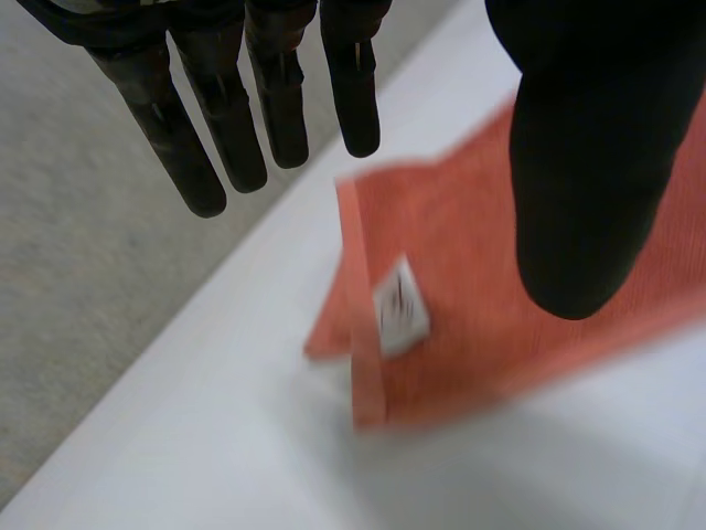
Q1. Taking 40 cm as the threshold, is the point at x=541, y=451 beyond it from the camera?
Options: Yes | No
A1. No

